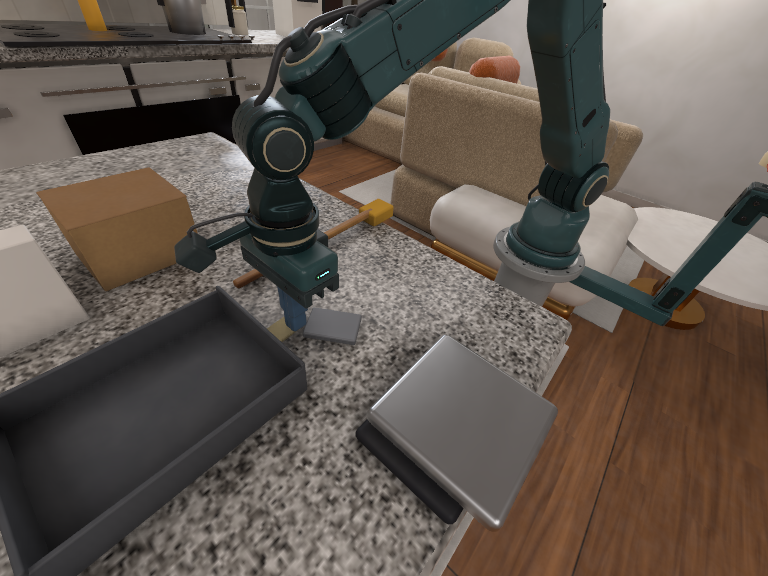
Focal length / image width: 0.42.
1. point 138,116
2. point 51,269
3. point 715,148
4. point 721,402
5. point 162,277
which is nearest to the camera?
point 51,269

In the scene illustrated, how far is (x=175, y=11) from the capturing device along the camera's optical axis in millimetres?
2116

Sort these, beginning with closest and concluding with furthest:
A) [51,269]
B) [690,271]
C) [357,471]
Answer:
[357,471] → [51,269] → [690,271]

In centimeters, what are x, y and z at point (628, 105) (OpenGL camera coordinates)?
(206.0, 153.8, -282.8)

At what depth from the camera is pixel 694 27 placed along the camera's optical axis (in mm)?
2405

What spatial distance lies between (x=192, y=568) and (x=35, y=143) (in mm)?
2588

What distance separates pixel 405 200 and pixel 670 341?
5.763 feet

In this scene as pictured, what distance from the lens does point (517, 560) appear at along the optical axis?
1.040 metres

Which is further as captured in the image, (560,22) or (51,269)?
(51,269)

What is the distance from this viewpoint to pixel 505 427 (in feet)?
1.093

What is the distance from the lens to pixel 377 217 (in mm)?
646

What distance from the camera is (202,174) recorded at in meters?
0.758

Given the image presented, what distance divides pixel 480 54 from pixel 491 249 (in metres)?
2.146

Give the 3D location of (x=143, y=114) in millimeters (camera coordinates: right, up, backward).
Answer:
(-1526, 1101, -2129)

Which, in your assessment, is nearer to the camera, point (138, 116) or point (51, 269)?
point (51, 269)

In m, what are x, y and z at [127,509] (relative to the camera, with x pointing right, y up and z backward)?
(-0.195, -0.169, -0.255)

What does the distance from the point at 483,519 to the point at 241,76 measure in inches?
117.31

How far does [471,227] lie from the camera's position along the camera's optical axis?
1756mm

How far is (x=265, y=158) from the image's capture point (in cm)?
25.7

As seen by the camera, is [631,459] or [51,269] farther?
[631,459]

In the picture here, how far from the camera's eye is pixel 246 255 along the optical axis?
37.3 centimetres

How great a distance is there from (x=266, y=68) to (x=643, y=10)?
9.478 ft

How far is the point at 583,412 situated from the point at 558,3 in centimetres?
155.0
